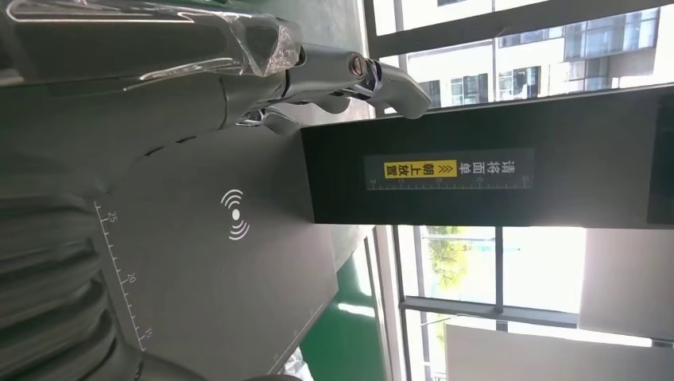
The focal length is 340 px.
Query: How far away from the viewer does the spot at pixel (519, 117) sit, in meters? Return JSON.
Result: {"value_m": 0.338}
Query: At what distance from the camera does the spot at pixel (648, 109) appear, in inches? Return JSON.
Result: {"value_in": 11.7}
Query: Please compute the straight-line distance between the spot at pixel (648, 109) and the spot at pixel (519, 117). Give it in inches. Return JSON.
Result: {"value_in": 3.9}
